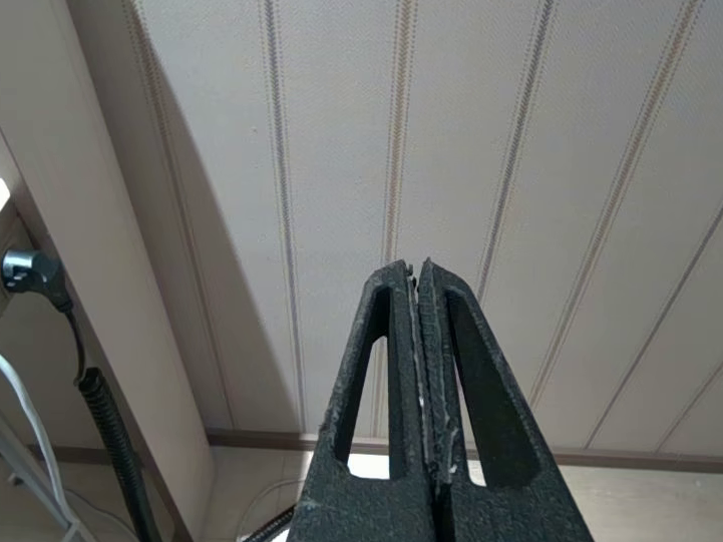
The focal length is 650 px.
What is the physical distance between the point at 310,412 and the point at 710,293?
2.106ft

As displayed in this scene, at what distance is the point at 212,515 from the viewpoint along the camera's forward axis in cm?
108.3

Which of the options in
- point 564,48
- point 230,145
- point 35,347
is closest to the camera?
point 564,48

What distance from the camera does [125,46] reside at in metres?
0.621

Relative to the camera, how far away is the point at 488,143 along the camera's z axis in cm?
65.4

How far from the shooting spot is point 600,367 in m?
0.893

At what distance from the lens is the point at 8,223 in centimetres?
48.8

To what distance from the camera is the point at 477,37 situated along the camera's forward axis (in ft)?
1.885

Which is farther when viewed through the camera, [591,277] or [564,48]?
[591,277]

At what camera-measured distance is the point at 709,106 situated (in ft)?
1.935

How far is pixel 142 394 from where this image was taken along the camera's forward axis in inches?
29.76

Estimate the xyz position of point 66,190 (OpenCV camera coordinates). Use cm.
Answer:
(-25.5, -6.9, 55.3)

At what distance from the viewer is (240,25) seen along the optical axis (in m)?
0.595

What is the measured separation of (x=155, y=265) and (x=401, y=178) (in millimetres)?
361

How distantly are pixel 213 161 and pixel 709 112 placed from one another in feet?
1.636

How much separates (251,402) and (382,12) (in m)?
0.718

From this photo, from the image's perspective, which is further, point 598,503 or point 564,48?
point 598,503

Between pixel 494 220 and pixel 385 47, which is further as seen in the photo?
pixel 494 220

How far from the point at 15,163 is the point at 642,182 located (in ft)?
1.872

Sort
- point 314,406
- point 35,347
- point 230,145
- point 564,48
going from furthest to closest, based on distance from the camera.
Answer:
point 314,406
point 35,347
point 230,145
point 564,48

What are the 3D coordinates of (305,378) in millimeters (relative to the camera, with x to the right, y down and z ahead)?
(-91, 172, 1014)

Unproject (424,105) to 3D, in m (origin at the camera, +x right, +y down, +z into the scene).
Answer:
(0.060, -0.159, 0.632)

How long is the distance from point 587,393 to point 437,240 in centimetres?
37.3
